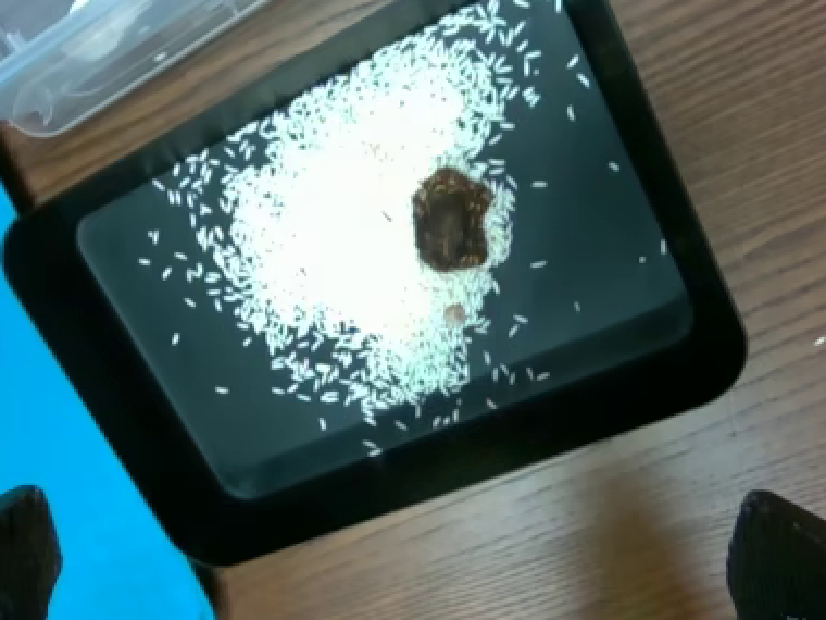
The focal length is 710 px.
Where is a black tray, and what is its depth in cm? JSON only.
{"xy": [253, 481], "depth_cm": 36.9}
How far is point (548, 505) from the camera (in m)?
0.344
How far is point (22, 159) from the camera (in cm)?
34.1
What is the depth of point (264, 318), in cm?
34.0
